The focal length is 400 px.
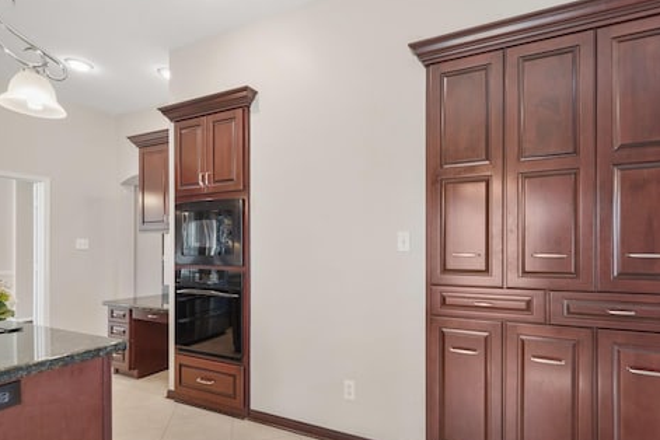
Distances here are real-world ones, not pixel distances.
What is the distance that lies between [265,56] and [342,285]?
1.82 meters

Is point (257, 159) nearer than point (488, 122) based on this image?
No

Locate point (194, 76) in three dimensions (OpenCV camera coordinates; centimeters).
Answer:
(-112, -119, 359)

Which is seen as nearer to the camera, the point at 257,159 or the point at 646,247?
the point at 646,247

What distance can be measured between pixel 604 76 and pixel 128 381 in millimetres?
4622

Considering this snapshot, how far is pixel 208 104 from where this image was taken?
3350 millimetres

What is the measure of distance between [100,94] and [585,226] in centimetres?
506

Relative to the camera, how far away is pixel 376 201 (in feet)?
8.29

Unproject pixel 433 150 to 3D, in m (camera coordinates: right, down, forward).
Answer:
(0.61, -0.40, 2.29)

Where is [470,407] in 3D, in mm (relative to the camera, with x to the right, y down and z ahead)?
(780, 1040, 2080)

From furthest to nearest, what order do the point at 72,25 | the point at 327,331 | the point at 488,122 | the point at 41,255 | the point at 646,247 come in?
1. the point at 41,255
2. the point at 72,25
3. the point at 327,331
4. the point at 488,122
5. the point at 646,247

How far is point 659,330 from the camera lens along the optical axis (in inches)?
64.7

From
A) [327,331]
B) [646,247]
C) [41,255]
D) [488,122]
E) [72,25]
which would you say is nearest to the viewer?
[646,247]

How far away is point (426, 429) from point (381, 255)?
1.07 meters

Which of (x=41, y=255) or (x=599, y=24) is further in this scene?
(x=41, y=255)

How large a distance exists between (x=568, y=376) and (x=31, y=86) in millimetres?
2979

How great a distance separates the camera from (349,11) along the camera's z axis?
2.75 meters

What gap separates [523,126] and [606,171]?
463 millimetres

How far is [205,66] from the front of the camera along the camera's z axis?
3.52m

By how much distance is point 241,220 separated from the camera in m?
3.15

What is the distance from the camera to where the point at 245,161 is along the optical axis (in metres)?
3.16

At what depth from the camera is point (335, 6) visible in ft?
9.26

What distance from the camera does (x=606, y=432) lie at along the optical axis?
5.65ft
